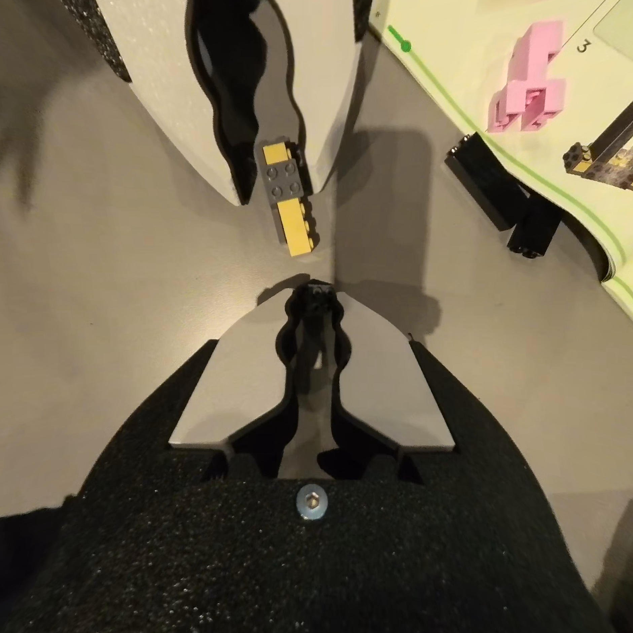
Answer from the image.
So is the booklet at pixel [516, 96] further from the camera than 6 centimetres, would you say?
Yes.
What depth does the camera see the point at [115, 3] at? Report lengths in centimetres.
Approx. 7.6 centimetres.
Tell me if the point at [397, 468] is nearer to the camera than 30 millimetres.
No.
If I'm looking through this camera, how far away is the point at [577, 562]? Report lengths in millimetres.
Approx. 181 millimetres.
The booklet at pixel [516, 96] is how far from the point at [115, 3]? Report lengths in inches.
Approx. 6.0 inches.
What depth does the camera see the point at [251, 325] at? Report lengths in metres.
Approx. 0.101 metres.
